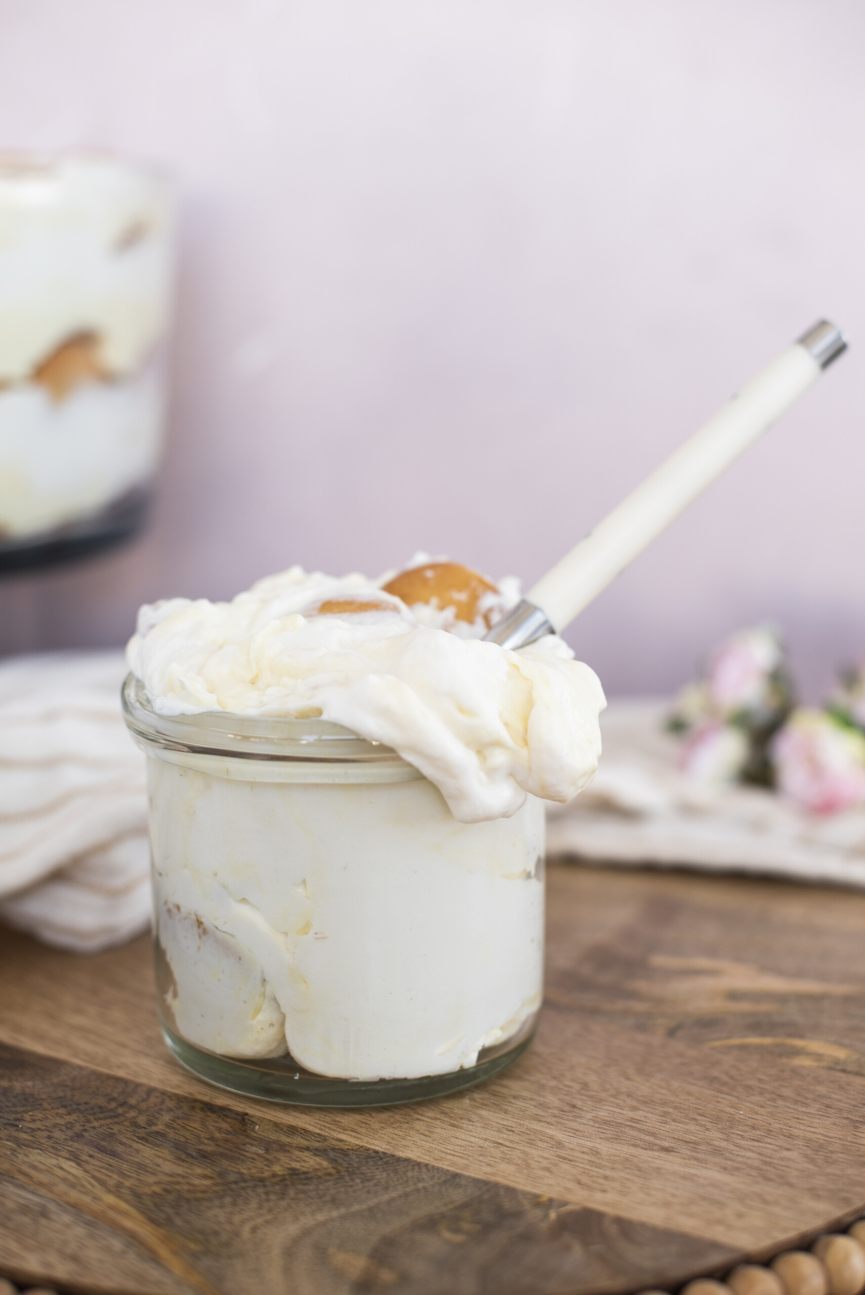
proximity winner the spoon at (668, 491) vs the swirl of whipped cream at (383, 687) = swirl of whipped cream
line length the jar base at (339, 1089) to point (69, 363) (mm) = 242
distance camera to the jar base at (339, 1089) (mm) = 352
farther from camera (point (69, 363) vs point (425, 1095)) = point (69, 363)
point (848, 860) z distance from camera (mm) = 493
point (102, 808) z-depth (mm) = 444
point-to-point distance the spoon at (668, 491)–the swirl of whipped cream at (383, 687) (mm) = 95
